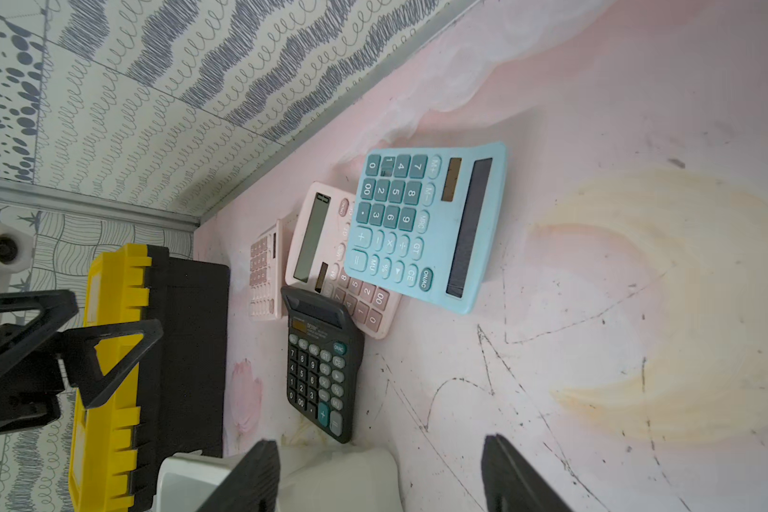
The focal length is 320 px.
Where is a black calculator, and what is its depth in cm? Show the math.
Position in the image: (326, 337)
Edges: (321, 295), (329, 434)
Size in the image = √((329 - 321)² + (434 - 295)²) = 139 px
Physical size ≈ 14.5 cm
Depth = focal length × physical size / size in the image = 320 × 14.5 / 139 = 33.4 cm
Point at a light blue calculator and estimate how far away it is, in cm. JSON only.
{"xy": [430, 193], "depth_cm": 26.6}
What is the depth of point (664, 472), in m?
0.177
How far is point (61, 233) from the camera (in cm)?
60.8
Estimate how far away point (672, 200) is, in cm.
18.5
